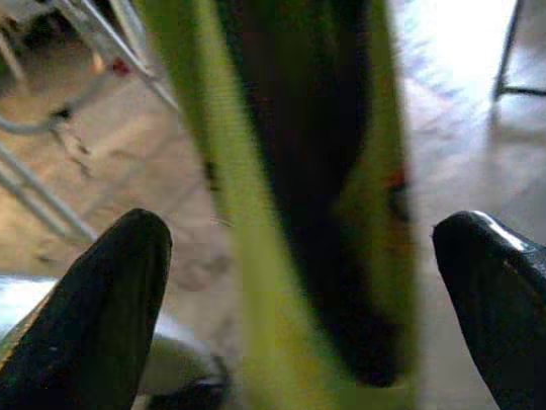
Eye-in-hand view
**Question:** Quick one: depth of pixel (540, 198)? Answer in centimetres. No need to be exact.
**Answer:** Depth: 84 cm.

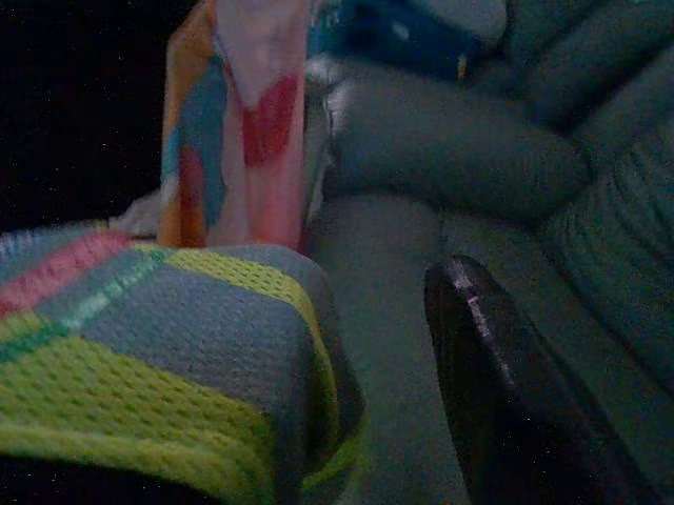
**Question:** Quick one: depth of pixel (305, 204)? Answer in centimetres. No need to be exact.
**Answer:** Depth: 75 cm.

